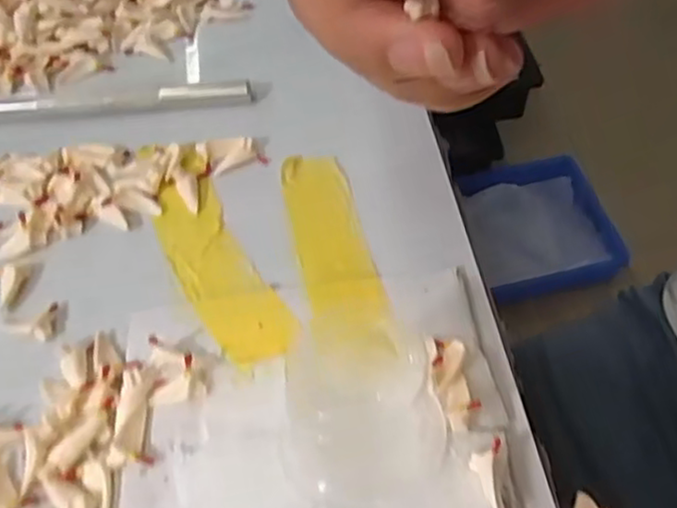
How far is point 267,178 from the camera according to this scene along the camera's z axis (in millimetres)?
227

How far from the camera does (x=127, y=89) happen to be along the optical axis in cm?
25.5

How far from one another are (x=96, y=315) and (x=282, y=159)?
73mm

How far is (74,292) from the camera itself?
0.21 m

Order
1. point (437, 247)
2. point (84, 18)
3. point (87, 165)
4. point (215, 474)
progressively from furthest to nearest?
point (84, 18)
point (87, 165)
point (437, 247)
point (215, 474)

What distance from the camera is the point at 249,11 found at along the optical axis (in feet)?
0.92

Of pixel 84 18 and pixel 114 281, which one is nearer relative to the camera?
pixel 114 281

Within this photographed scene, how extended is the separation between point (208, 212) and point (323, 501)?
98 mm

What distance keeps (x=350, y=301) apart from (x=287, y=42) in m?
0.12

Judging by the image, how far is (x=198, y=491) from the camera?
0.531 feet

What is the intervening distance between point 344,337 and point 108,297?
2.68 inches

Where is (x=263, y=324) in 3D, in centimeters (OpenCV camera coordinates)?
(-1.9, 1.8, 19.0)

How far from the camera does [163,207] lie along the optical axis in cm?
22.1

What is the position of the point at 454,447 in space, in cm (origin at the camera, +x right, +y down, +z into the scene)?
(2.7, 4.5, 16.2)

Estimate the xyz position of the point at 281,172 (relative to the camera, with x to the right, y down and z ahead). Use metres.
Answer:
(-0.018, -0.026, 0.227)

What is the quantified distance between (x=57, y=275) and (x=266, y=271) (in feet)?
0.19

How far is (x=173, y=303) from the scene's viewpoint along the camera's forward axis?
0.20m

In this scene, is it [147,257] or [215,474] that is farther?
[147,257]

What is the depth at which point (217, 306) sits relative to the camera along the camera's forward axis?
0.20 meters

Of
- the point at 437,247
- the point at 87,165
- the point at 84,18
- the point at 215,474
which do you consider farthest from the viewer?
the point at 84,18

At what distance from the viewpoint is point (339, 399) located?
17.1 cm

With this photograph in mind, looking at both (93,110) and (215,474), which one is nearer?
(215,474)

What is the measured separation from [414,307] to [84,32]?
0.541 feet
